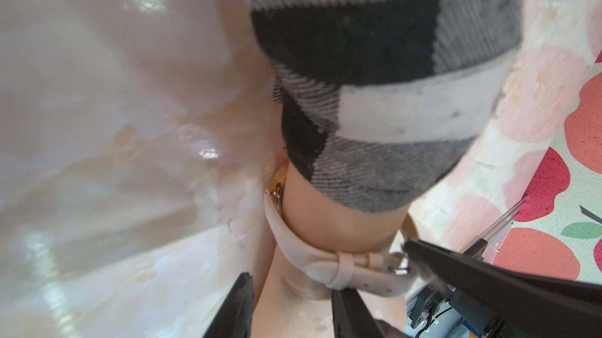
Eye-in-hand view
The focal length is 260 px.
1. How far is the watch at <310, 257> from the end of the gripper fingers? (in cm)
1.8cm
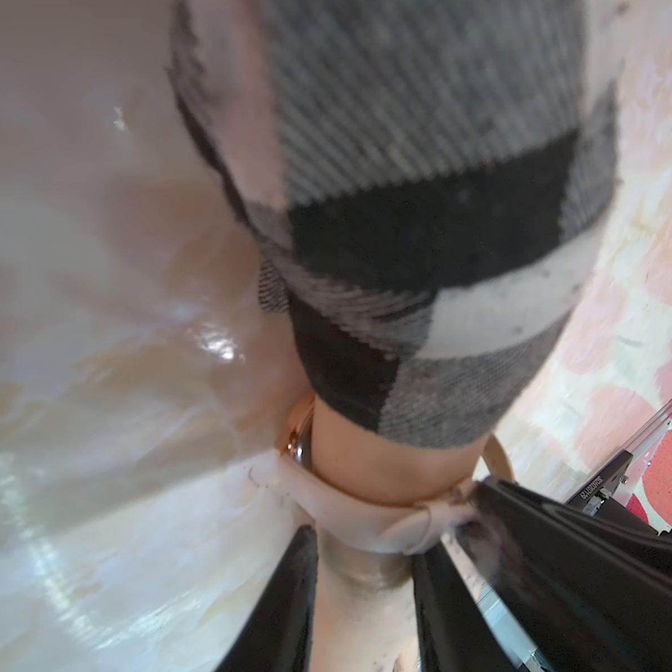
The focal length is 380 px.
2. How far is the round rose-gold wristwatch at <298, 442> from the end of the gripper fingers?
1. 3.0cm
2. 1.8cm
1
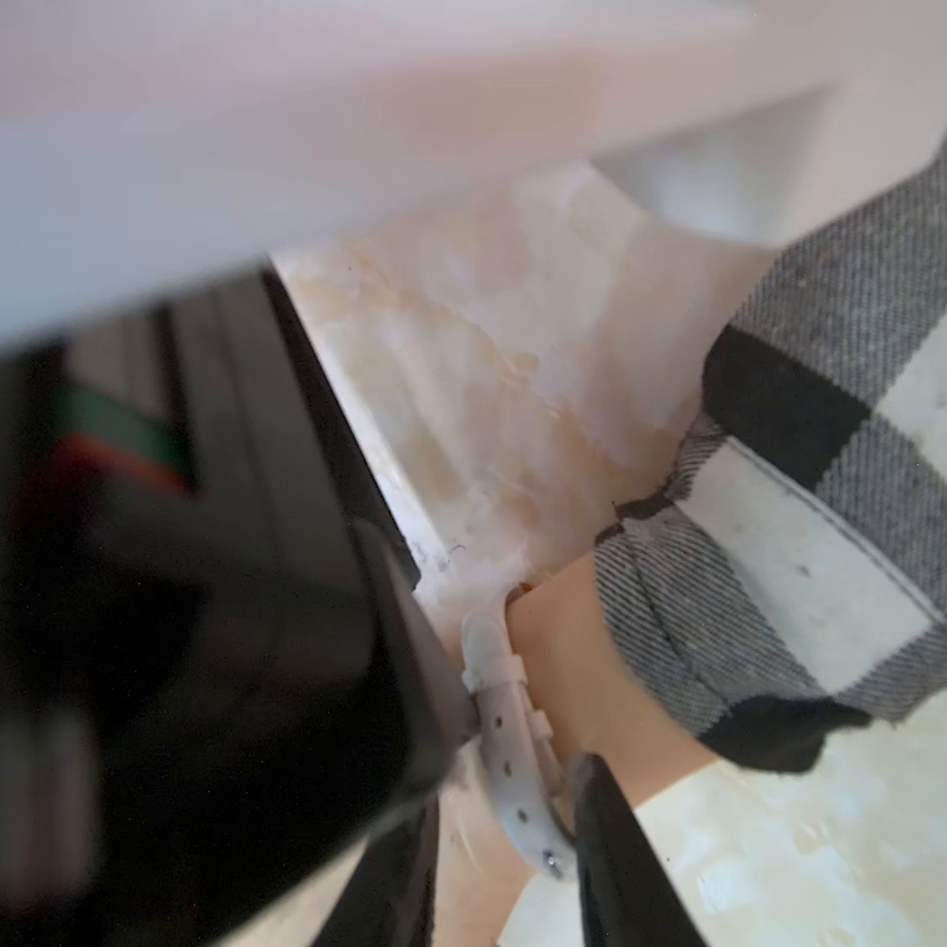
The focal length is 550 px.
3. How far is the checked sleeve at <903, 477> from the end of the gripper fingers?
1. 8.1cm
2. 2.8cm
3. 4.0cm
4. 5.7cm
1
